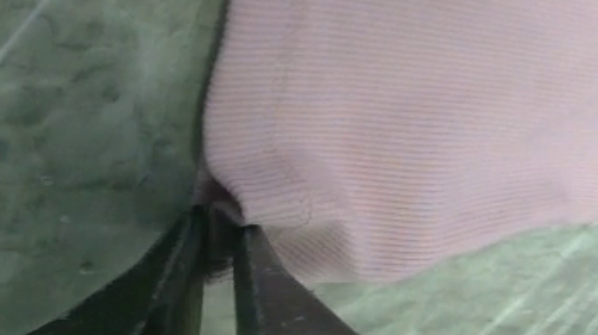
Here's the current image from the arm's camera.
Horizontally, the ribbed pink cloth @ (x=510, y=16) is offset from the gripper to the right.
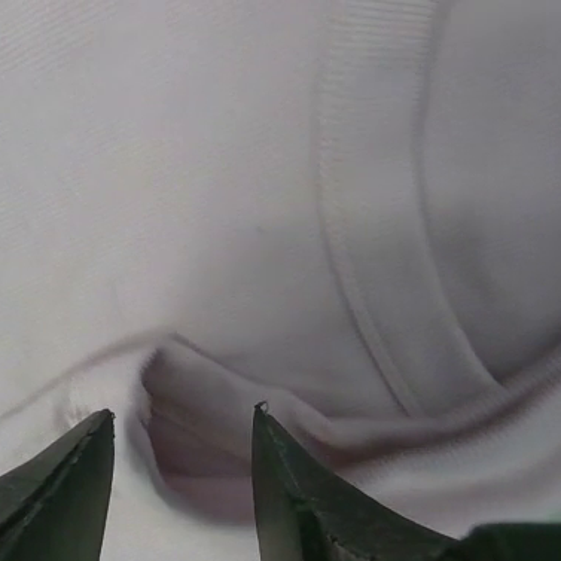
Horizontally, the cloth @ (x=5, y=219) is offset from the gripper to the left.
